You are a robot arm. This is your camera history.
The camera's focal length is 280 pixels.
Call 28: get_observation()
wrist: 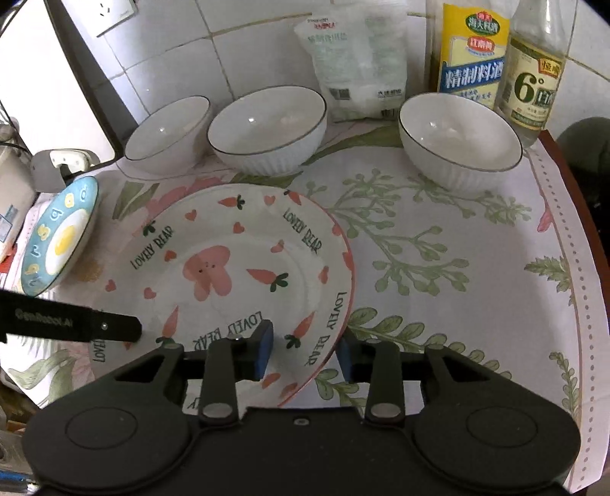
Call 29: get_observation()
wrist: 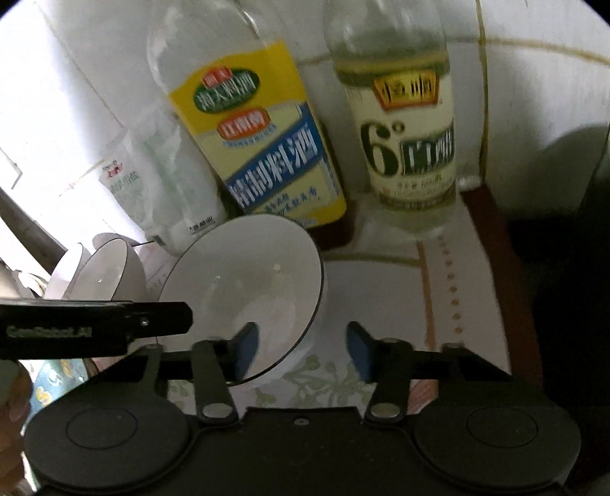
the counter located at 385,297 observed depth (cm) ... 19.1
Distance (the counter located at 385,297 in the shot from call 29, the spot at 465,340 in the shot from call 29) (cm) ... 6.5
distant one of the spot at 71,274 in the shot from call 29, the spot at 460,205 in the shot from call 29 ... spot at 71,274 in the shot from call 29
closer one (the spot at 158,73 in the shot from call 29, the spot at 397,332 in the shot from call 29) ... spot at 158,73 in the shot from call 29
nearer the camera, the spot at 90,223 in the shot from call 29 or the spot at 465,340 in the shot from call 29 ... spot at 465,340 in the shot from call 29
